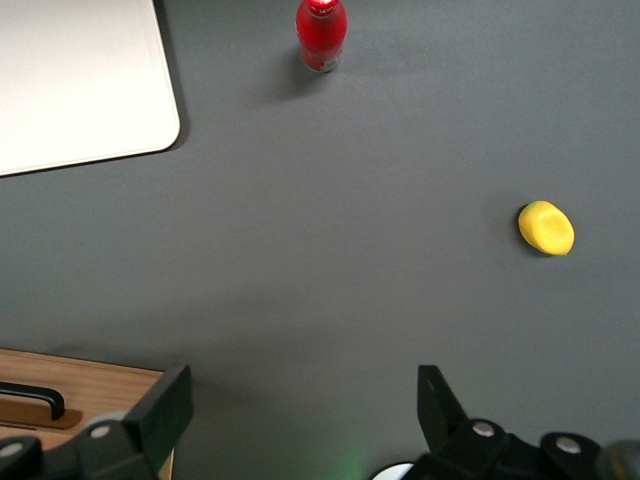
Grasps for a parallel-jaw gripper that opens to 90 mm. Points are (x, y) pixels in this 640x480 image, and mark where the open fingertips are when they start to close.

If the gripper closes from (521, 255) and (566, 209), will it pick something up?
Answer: Yes

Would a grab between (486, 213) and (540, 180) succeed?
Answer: No

